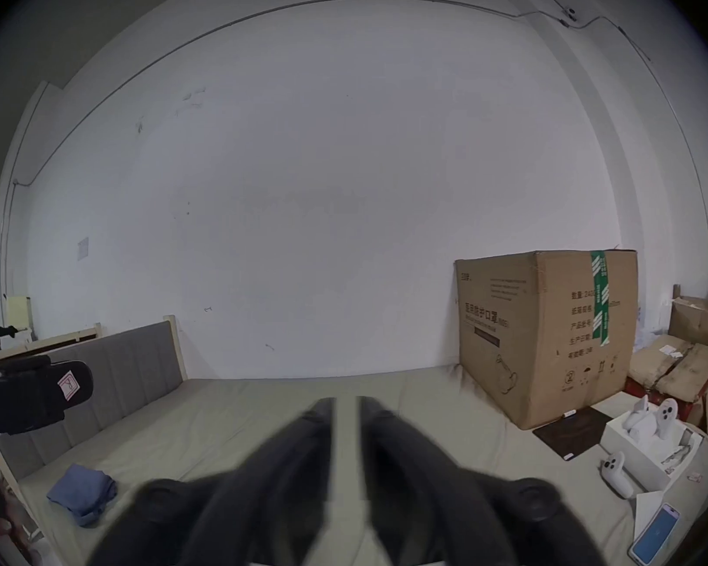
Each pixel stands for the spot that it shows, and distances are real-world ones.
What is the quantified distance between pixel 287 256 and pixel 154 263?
2.899 feet

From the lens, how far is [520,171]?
1.064 m

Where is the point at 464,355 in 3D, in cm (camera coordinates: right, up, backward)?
(51.9, -32.9, -104.6)

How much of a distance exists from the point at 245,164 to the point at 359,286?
88.0cm

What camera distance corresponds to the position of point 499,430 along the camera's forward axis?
21.33 inches

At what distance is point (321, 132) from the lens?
1.116 meters

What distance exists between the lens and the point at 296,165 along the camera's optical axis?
3.696ft

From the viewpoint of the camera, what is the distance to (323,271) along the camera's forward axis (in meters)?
1.137

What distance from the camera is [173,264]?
1163mm

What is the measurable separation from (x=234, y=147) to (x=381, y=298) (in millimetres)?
1140

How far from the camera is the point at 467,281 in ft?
3.218

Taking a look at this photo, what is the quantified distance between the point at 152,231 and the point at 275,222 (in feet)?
2.782

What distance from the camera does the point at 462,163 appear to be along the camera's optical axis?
108.8 cm

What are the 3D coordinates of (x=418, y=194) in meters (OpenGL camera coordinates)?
(0.306, 0.421, -1.108)

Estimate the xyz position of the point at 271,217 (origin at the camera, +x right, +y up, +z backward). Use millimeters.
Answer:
(-399, 325, -1138)

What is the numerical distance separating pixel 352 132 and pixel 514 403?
1.327m

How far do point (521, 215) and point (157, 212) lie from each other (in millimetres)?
2066

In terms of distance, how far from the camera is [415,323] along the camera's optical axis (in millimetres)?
1130
